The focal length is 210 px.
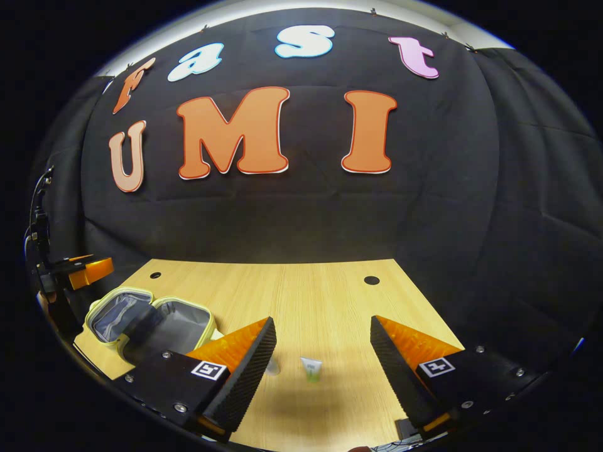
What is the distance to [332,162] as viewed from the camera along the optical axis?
1.952ft

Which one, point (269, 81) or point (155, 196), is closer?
point (269, 81)

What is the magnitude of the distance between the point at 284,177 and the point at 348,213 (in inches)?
10.00

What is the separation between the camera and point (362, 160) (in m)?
0.591

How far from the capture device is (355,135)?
0.554 metres

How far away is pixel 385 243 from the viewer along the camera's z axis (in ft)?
2.406

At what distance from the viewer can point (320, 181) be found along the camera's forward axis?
623mm

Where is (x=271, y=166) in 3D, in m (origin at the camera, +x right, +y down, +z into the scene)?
(-0.093, -0.206, 0.596)

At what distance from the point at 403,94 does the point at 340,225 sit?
1.922 feet

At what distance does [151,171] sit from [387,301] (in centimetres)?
95.6

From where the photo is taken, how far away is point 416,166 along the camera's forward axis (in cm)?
59.5

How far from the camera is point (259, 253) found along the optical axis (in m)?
0.750

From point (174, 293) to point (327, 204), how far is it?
644 mm

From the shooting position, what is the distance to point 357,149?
1.888 ft

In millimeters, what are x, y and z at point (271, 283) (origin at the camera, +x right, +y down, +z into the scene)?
(-104, 216, 648)

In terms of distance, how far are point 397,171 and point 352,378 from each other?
2.231ft

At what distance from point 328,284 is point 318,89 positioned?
27.75 inches

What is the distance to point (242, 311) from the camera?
20.25 inches

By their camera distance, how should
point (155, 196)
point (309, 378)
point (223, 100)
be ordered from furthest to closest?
point (155, 196) > point (223, 100) > point (309, 378)

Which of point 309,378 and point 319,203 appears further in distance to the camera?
point 319,203

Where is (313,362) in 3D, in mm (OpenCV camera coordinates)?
(15, 261, 269)

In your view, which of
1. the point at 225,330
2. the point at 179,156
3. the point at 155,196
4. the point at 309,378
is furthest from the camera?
the point at 155,196

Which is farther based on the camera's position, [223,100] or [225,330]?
[223,100]
